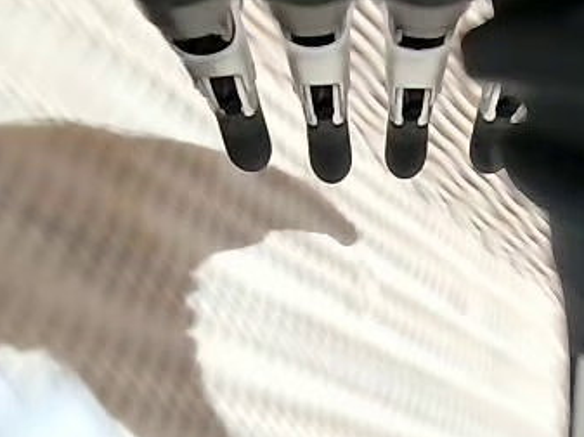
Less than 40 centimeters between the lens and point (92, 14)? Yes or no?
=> yes
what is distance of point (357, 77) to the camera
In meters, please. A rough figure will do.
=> 0.22 meters
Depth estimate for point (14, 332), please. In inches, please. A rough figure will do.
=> 5 inches
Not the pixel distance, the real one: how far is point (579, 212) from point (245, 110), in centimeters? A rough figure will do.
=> 9 centimeters
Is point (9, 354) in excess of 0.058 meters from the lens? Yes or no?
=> yes
